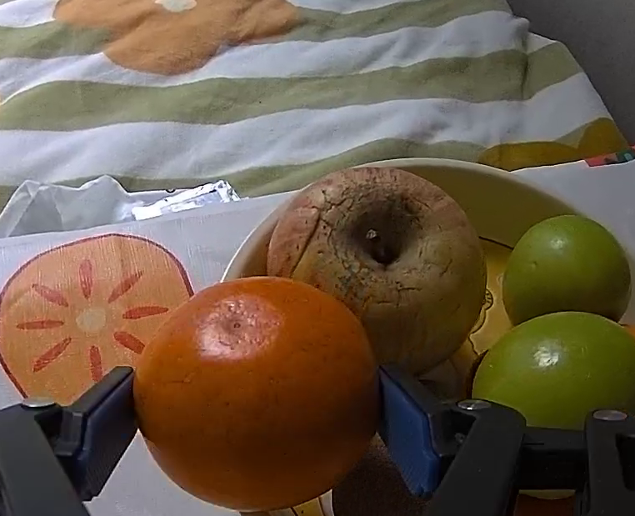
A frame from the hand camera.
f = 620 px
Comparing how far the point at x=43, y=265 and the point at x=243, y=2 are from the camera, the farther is the point at x=243, y=2.
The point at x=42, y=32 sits twenty-five inches from the camera.
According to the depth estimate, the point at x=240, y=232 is eleven inches from the camera.
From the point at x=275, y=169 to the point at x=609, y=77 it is twenty-five inches.
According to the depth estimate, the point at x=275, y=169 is twenty-two inches from the camera.
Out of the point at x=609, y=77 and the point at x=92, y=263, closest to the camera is the point at x=92, y=263.
